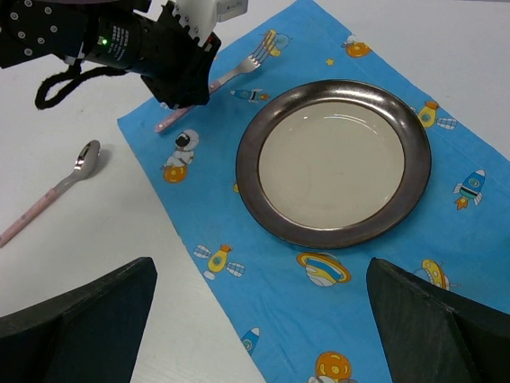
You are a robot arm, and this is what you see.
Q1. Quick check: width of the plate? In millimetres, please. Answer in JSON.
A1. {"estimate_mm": 220}

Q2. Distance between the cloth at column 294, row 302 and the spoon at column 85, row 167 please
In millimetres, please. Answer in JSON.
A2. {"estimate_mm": 352}

